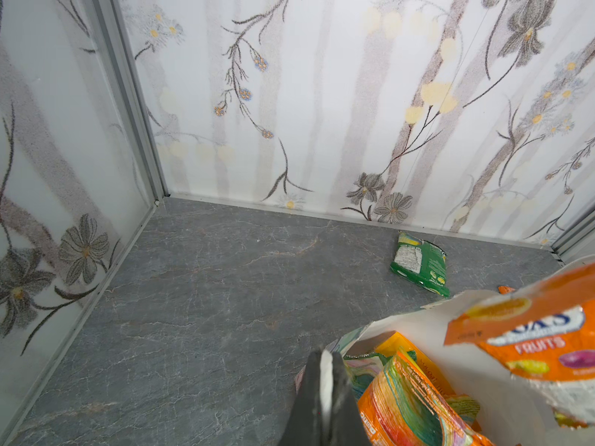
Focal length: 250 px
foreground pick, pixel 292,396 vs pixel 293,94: pixel 292,396
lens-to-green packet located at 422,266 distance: 53 cm
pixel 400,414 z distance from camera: 19 cm
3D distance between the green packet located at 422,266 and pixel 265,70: 49 cm
